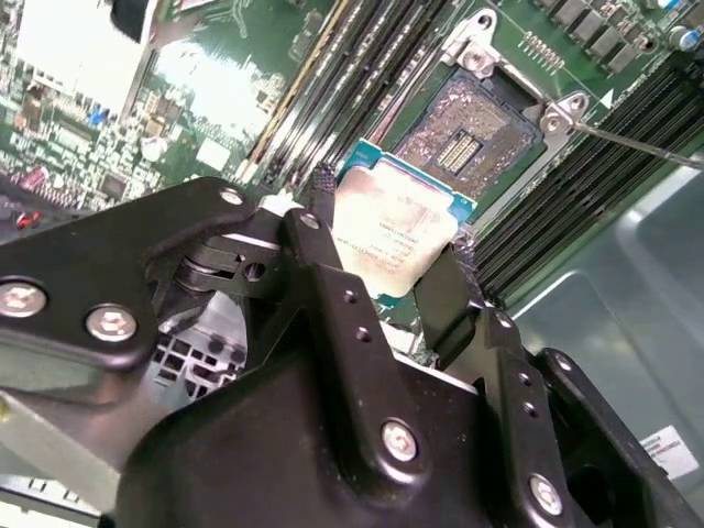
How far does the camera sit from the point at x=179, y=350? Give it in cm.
Approx. 29.1 centimetres
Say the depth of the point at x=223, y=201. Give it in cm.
Approx. 10.1 centimetres
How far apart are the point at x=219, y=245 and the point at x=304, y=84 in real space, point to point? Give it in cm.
Approx. 11.6 centimetres
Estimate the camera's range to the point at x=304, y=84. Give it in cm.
Approx. 18.7 centimetres
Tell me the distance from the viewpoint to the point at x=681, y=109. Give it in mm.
Approx. 188 millimetres
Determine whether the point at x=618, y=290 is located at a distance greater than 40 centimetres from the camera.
No
